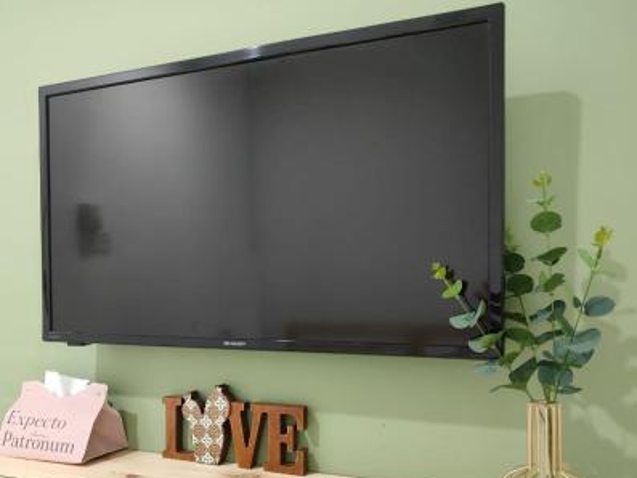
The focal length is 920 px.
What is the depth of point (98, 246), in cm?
157.7
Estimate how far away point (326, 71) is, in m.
1.394
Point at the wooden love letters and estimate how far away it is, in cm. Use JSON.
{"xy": [239, 427], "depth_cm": 151.1}
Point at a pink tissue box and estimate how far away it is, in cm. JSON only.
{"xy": [61, 425], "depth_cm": 155.7}
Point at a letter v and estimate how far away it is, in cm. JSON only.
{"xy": [239, 433], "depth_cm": 151.1}
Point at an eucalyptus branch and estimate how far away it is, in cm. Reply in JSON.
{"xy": [522, 286], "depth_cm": 128.5}
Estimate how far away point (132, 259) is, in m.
1.548
